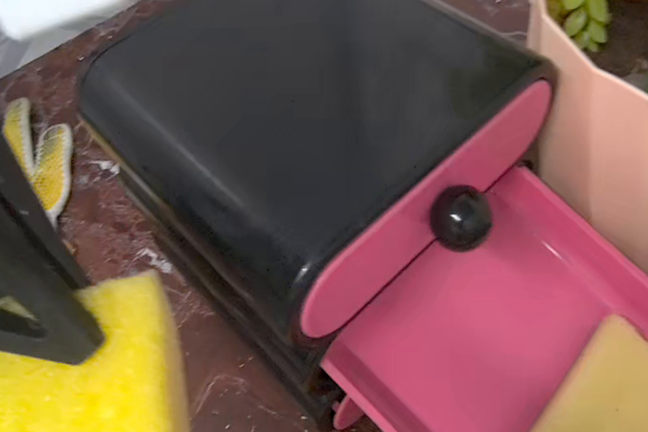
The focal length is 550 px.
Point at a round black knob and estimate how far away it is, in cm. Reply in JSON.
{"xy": [460, 210], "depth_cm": 25.4}
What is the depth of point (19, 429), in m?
0.171
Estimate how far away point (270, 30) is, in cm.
29.8
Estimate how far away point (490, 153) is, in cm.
27.6
